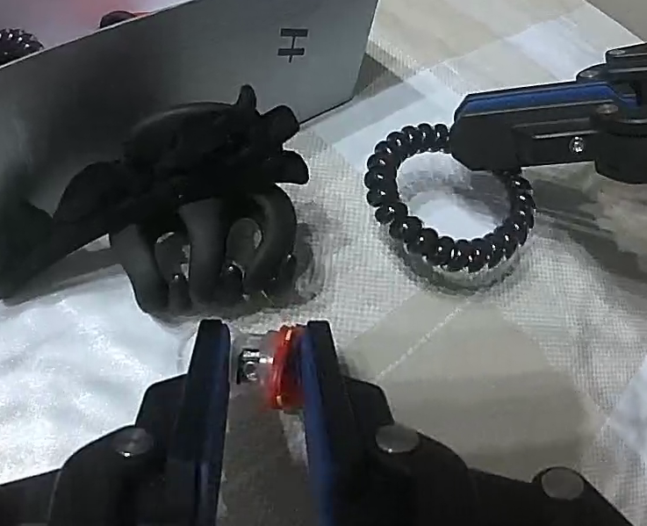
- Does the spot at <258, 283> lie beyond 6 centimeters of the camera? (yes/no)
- yes
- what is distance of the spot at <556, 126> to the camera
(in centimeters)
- about 14.1 centimeters
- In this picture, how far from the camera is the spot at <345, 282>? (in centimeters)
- about 16.1 centimeters
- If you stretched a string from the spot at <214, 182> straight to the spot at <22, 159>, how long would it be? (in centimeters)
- about 4.9 centimeters
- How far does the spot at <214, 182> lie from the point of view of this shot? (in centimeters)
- about 12.7 centimeters
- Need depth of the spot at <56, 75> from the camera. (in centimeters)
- about 10.5 centimeters
